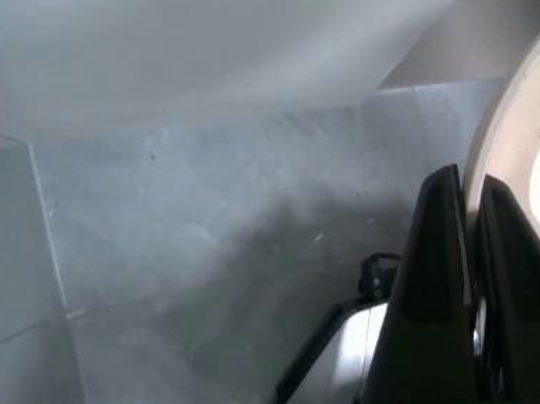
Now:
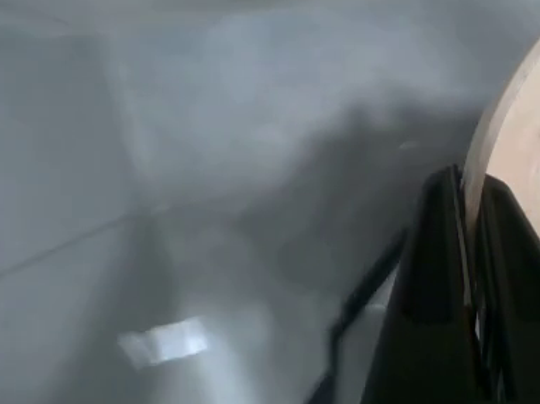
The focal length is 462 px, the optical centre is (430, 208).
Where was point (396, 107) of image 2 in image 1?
[317, 203]
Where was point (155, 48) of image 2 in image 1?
[83, 157]
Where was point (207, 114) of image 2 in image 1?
[133, 216]
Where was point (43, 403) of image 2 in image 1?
out of view
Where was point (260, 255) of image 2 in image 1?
[181, 354]
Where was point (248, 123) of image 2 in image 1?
[175, 223]
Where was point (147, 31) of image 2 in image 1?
[76, 142]
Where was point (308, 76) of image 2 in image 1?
[234, 179]
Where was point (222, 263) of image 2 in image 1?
[139, 366]
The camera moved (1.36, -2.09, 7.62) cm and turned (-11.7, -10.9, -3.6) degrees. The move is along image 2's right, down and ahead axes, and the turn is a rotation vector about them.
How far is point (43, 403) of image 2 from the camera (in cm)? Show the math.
In image 1: out of view, so can't triangulate
Depth by eye ≈ 38.7 cm
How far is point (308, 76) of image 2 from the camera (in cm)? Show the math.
In image 1: (234, 179)
Lens distortion: small
With the camera's turn undone = (234, 179) rotated by (11.7, 10.9, 3.6) degrees = (331, 77)
Parallax in x = 331 - 308 = 23 px
Pixels from centre = 331 - 430 = -99 px
Depth = (focal length × move right - pixels from centre × move ahead) / parallax = (462 × 1.36 - (-99) × 7.62) / 23 = (628.32 - (-754.38)) / 23 = 1382.7 / 23 = 60.1 cm
